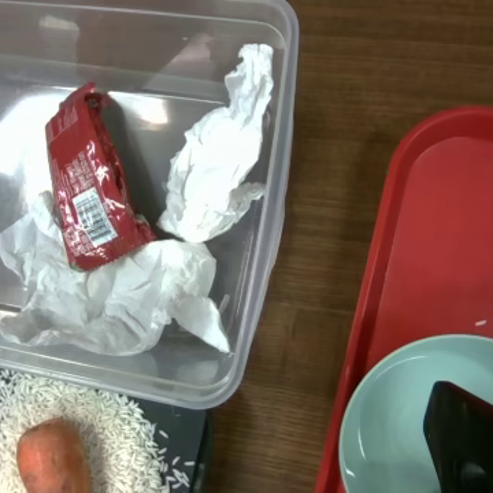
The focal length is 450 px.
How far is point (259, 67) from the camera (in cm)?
22.5
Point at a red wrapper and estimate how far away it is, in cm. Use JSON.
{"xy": [106, 232], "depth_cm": 26.3}
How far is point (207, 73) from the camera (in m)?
0.282
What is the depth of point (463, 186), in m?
0.272
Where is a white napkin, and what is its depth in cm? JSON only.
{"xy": [208, 200], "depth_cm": 25.4}
